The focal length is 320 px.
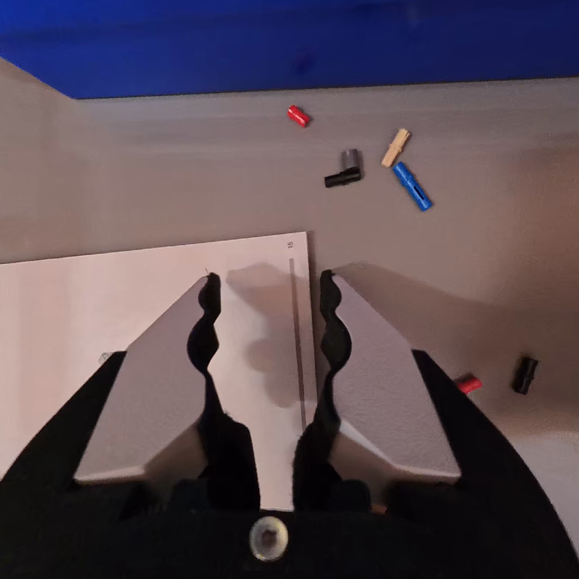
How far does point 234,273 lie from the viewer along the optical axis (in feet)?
0.523

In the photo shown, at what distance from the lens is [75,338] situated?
171mm

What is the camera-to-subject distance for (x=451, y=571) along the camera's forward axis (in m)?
0.044

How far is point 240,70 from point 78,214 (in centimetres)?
11.2

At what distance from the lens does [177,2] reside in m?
0.107

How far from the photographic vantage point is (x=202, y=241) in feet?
0.540

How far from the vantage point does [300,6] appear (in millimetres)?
108

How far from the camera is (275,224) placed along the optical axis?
0.526 ft

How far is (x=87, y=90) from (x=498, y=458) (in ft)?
0.719

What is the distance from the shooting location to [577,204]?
144 mm

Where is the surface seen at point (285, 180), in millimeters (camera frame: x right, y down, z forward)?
(-3, -51, 160)

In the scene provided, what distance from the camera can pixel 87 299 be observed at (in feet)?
0.557

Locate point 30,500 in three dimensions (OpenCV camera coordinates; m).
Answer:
(-0.047, 0.038, 0.052)

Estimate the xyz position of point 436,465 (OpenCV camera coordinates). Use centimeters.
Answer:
(2.9, 3.6, 6.3)

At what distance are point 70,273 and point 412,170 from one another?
182mm

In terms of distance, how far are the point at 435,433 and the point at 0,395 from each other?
23.0 centimetres
